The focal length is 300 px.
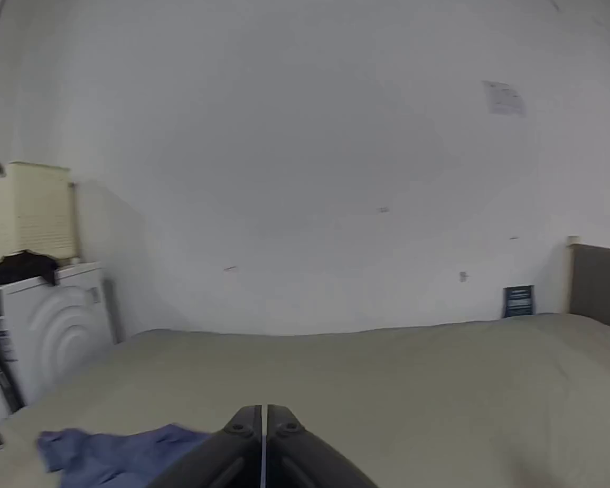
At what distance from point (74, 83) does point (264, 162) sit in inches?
49.50

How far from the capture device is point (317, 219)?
1.192 metres

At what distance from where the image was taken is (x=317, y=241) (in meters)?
1.196

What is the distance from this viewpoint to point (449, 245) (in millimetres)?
1171

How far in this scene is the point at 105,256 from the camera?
1258 mm

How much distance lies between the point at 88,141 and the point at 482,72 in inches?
76.76

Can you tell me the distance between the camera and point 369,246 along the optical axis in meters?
1.187

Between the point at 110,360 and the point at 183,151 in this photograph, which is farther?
the point at 183,151

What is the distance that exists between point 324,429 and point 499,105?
4.818 ft

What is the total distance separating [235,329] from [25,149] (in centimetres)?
173.3

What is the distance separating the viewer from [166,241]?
4.050 feet

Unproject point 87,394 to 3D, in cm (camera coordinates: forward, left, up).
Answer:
(61.5, 60.9, -41.2)

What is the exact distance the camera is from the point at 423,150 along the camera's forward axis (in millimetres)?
1156

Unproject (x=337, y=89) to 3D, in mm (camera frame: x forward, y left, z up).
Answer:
(1157, -147, 646)

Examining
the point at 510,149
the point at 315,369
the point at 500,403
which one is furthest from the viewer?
the point at 510,149

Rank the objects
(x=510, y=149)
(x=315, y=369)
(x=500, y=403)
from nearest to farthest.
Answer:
1. (x=500, y=403)
2. (x=315, y=369)
3. (x=510, y=149)

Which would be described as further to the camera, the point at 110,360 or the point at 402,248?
the point at 402,248

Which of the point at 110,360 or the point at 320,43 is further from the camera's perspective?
the point at 320,43

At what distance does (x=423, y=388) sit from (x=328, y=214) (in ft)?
2.421

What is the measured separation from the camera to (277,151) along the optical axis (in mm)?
1184

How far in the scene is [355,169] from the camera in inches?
46.22

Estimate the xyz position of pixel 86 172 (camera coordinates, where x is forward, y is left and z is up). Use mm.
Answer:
(1237, 1091, 407)

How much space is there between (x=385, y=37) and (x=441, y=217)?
830 millimetres
